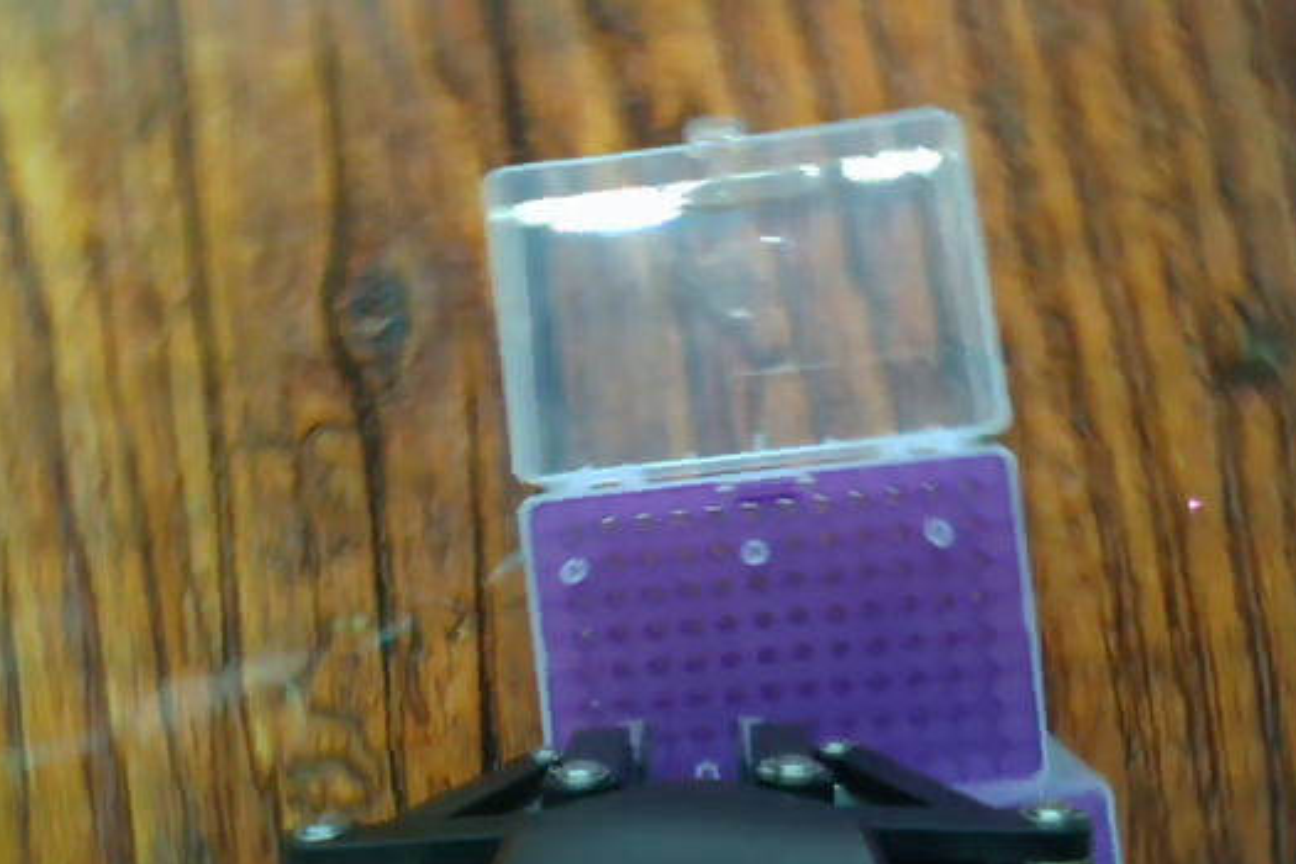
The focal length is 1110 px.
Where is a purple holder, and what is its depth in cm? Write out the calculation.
Position in the image: (808, 596)
Edge pixels: (538, 663), (1032, 613)
Size in pixels = sqrt((1032 - 538)**2 + (663 - 613)**2) = 497 px
Physical size ~ 12.0 cm
Distance from the camera = focal length * physical size / size in pixels = 1110 * 12.0 / 497 = 26.8 cm
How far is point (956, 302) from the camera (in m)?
0.312
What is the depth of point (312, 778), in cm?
32.0
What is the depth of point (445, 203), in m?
0.316
